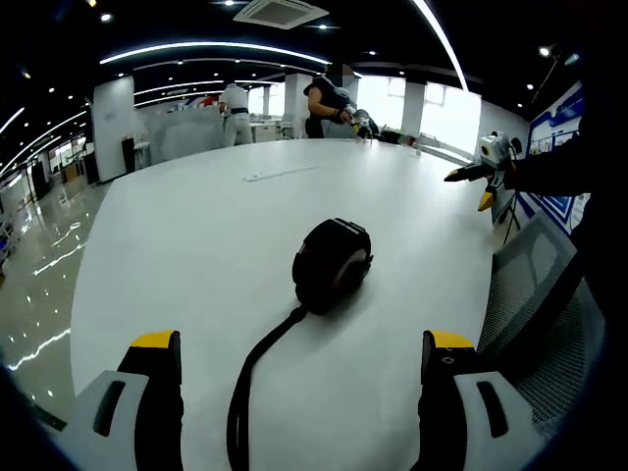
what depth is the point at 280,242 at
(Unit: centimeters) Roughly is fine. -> about 32cm
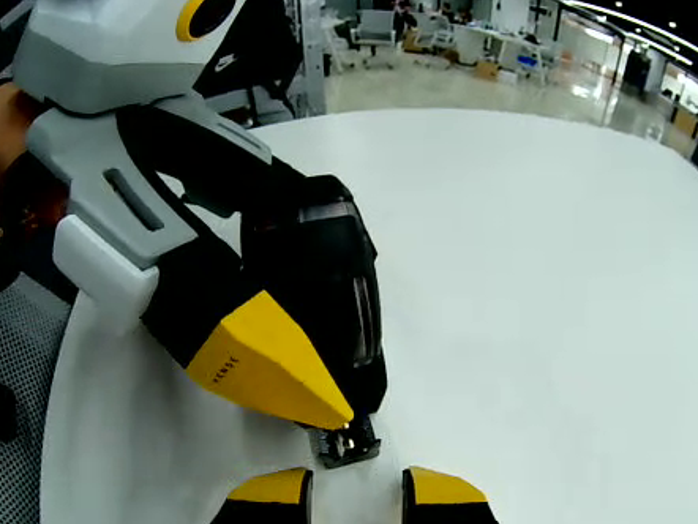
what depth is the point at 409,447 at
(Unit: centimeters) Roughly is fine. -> about 13cm
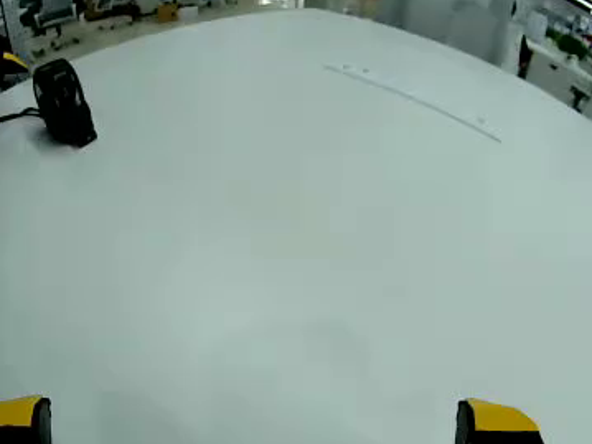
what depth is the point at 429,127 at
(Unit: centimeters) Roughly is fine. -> about 41cm
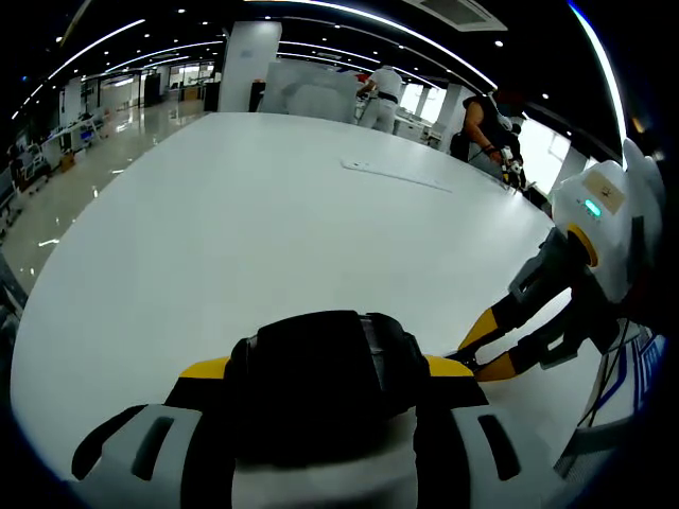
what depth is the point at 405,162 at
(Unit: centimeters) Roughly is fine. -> about 60cm
